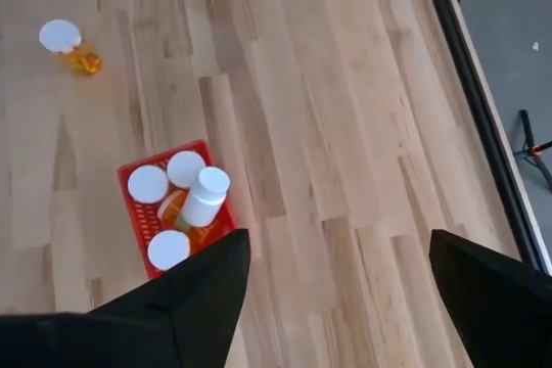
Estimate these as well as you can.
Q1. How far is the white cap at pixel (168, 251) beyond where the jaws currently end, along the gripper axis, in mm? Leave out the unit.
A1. 227

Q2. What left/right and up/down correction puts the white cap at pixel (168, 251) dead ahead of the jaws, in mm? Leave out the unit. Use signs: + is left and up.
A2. [174, -147]

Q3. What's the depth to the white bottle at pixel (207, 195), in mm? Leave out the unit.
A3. 369

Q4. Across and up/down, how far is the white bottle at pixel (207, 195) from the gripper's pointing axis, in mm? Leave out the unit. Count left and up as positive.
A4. [129, -86]

